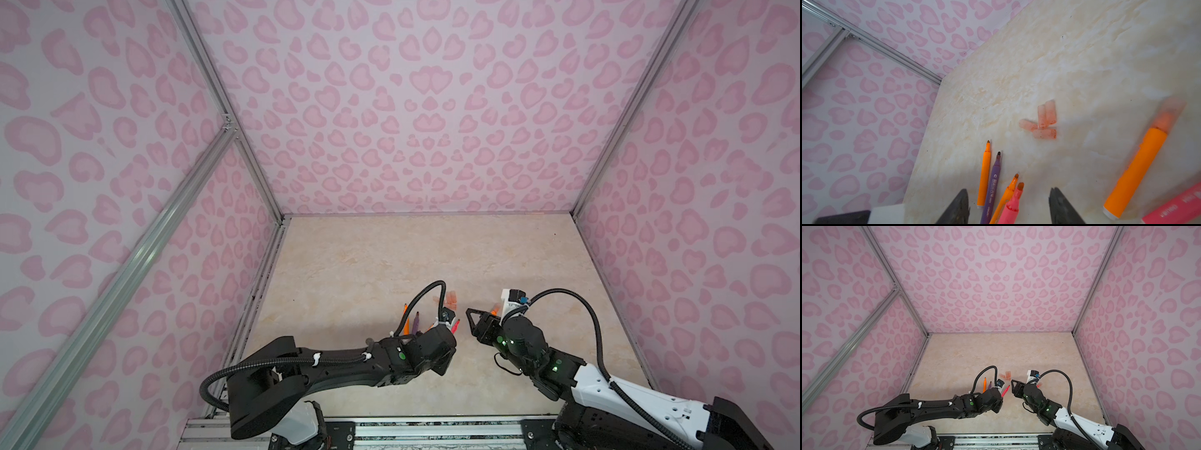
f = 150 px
Along the hand's own axes, what displacement gets it to the held pen near (1008, 215)? Roughly is fine.
That's 0 centimeters right, 6 centimeters down and 3 centimeters forward.
